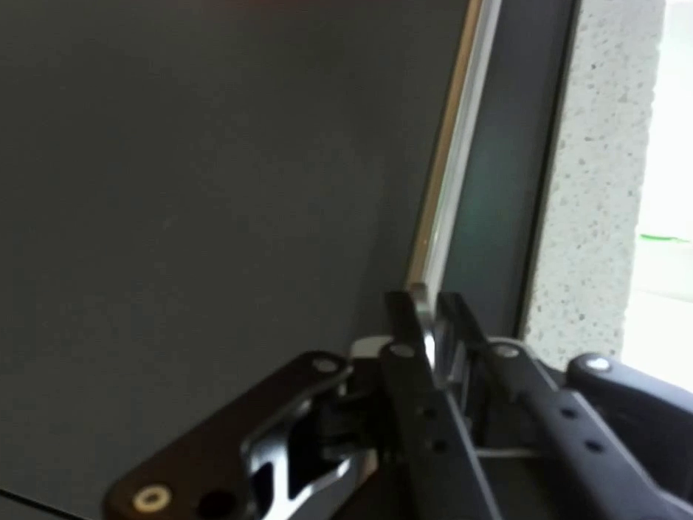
Q: distance between the spot at pixel (339,272) and the long bar handle at (448,165), in cm?
Answer: 6.5cm
Q: distance between the spot at pixel (145,400) and the spot at pixel (139,364), in cm?
Answer: 1.6cm
Q: distance between the spot at pixel (442,450) and the spot at pixel (26,306), in cm?
Answer: 23.1cm
Q: distance between the spot at pixel (442,250) and the spot at pixel (46,290), in cm?
Answer: 18.3cm
How far away does the long bar handle at (448,165) sit from the point where this was shot, in cm?
Answer: 21.4cm
How far away from the viewer does the spot at pixel (442,250) sit, in cm?
Answer: 20.8cm
Work out how far the spot at pixel (145,400) is from the camera's viewpoint. Report lengths in cm.
Answer: 23.0cm
If you measured from the camera, would the spot at pixel (442,450) or the spot at pixel (139,364) be closer?
Answer: The spot at pixel (442,450)
